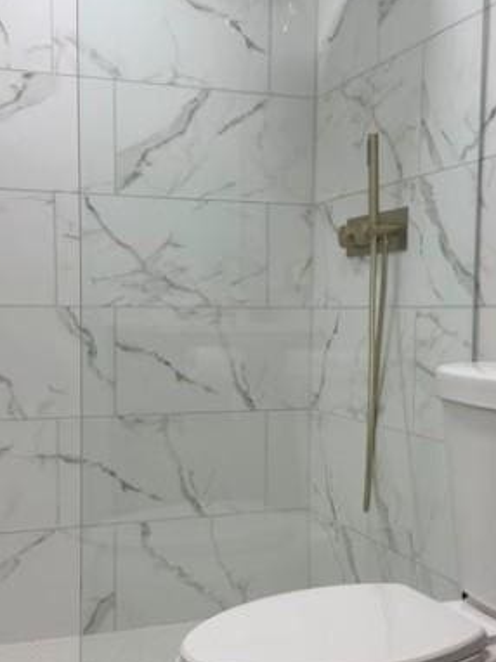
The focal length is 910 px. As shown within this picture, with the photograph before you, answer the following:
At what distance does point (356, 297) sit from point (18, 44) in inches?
47.3

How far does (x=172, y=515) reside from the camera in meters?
1.99

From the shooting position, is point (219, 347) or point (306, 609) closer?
point (306, 609)

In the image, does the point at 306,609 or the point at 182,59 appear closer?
the point at 306,609

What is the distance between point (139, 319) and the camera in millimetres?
1967

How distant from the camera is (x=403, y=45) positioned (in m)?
2.07

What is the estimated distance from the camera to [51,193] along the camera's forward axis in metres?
2.55

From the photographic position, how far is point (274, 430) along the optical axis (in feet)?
6.84

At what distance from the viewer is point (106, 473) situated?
1971 millimetres

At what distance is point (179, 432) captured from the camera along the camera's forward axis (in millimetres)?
2003

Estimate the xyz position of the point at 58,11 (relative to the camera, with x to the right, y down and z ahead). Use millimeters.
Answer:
(-526, -884, 2555)

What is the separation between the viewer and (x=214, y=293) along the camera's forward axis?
201cm

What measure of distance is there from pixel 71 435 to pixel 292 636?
1341 millimetres

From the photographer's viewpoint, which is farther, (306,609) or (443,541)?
(443,541)

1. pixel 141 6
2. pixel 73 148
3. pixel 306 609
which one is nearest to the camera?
pixel 306 609

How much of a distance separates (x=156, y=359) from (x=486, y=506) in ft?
2.60

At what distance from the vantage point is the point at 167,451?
1986 millimetres

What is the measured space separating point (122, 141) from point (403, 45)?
2.20ft

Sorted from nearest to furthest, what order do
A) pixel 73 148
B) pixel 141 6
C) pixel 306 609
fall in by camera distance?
pixel 306 609
pixel 141 6
pixel 73 148

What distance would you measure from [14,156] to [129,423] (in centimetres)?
95

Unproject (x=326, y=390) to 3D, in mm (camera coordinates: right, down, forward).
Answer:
(185, 141, 2125)

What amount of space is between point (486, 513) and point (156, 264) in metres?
0.87

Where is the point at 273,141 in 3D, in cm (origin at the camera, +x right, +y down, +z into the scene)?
(6, -42, 206)
